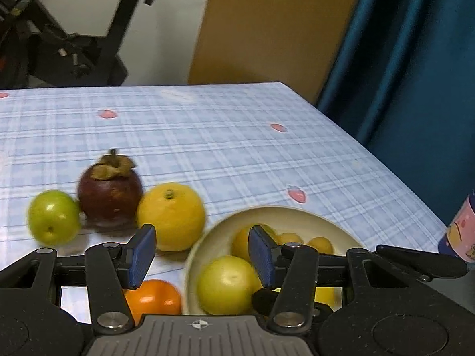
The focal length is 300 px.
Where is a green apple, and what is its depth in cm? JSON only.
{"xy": [54, 217], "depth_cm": 18.8}
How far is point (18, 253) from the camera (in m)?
0.189
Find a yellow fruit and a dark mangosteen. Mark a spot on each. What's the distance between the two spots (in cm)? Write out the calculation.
Yellow fruit: at (171, 216), depth ≈ 19.8 cm
Dark mangosteen: at (109, 188), depth ≈ 20.9 cm
Offset across the image ≈ 5.0 cm
Depth offset = 20.9 - 19.8 = 1.1 cm
Straight-line distance = √(offset across the image² + depth offset²) = √(5.0² + 1.1²) = 5.1 cm
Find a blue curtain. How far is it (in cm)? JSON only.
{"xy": [439, 30], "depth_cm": 36.1}
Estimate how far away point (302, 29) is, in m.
0.554
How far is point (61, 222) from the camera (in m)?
0.190
